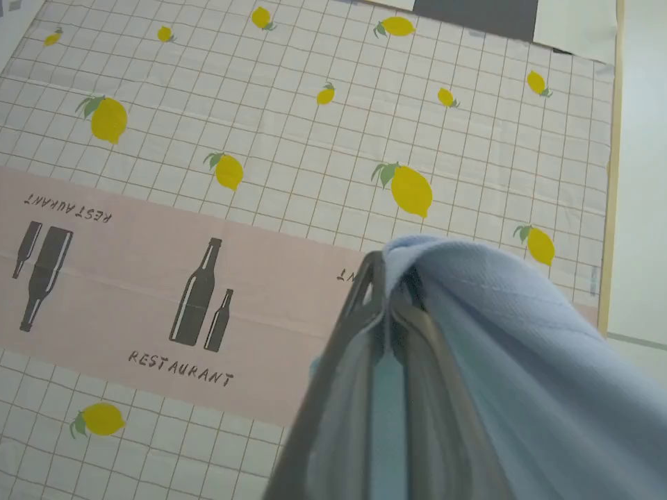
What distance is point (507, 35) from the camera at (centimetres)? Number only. 67.0
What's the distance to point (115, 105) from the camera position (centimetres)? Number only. 65.6
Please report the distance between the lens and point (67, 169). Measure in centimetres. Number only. 63.4
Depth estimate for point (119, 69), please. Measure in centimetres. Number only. 67.3
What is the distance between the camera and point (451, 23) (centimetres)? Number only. 68.0
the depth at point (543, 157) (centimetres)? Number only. 61.7
